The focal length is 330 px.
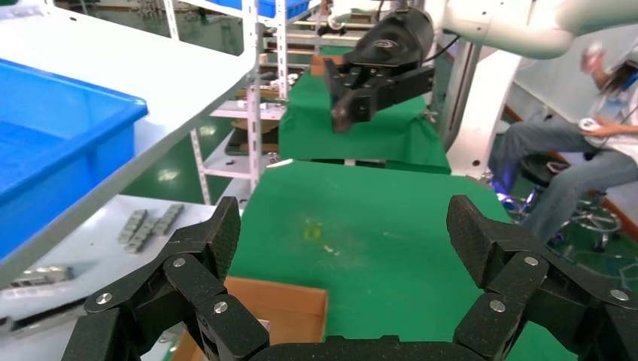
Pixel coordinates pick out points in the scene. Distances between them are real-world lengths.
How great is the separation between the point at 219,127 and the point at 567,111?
3.10 metres

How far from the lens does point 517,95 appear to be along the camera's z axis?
3606mm

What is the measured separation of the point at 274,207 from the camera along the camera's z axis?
2.436 ft

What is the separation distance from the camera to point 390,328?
50.3 centimetres

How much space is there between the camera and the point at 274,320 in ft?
1.65

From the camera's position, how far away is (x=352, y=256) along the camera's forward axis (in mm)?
625

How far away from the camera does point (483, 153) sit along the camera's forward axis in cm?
192.0

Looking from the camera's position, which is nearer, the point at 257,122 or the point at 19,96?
the point at 19,96

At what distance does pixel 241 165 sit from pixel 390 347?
5.824 ft

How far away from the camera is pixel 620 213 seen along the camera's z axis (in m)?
2.25

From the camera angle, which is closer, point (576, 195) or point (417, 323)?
point (417, 323)

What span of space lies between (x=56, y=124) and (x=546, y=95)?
379.9 cm

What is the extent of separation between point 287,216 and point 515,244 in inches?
24.38

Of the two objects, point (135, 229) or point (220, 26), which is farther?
point (220, 26)

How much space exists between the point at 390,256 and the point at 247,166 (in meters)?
1.28

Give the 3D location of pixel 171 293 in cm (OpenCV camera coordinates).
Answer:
(-4.5, 3.3, 9.9)

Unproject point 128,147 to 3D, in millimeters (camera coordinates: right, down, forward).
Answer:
(-200, -39, 339)

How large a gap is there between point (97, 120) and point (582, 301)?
42.7 cm

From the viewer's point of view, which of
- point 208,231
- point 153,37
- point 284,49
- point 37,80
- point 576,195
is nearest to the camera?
point 208,231

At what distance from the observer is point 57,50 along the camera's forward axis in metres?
0.58

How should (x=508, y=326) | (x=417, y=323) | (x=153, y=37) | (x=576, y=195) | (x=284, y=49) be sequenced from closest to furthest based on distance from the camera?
1. (x=508, y=326)
2. (x=417, y=323)
3. (x=153, y=37)
4. (x=284, y=49)
5. (x=576, y=195)

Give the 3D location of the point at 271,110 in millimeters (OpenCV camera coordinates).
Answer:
(-220, -337, 1478)

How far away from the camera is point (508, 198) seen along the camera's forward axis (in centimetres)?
216.8
